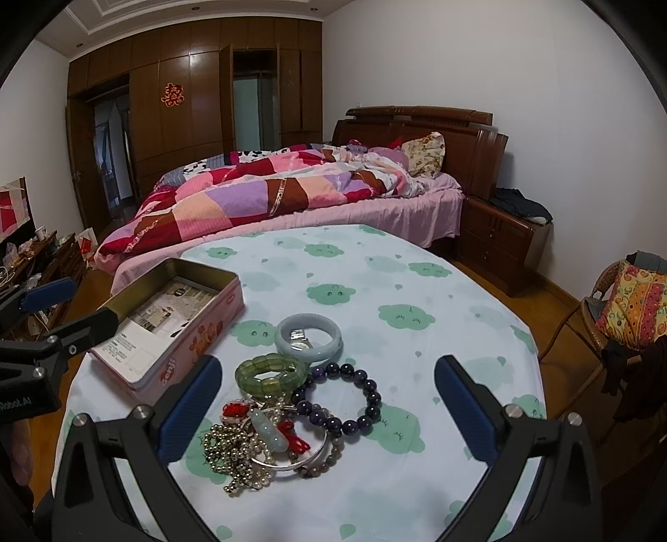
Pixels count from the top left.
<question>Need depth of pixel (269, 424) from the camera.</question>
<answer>about 18 centimeters</answer>
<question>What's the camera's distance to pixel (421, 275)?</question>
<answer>about 37 centimeters</answer>
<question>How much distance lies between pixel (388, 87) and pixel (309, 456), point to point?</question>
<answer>about 282 centimeters</answer>
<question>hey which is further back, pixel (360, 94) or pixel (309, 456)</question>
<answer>pixel (360, 94)</answer>
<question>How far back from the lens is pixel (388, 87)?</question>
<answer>about 194 centimeters</answer>
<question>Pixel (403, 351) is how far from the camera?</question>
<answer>about 26 centimeters</answer>
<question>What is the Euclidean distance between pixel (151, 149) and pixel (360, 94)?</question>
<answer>about 258 centimeters</answer>
